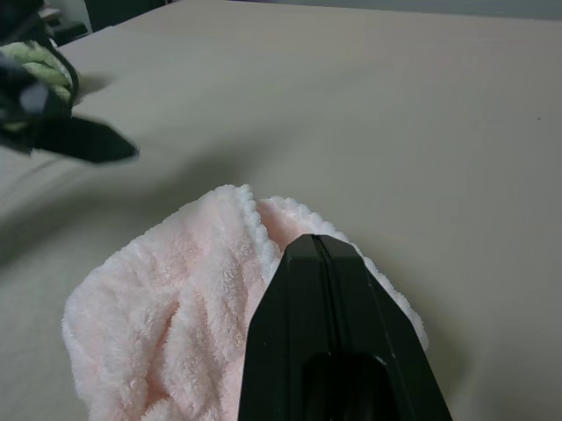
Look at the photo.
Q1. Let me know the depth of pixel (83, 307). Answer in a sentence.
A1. The estimated depth of pixel (83, 307) from the camera is 0.146 m.

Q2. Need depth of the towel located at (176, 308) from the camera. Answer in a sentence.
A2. From the lens, the towel located at (176, 308) is about 0.137 m away.

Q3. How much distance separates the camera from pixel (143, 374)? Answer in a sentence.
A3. Pixel (143, 374) has a depth from the camera of 0.116 m.

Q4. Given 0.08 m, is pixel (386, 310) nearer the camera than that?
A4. yep

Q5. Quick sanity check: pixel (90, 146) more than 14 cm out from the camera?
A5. yep

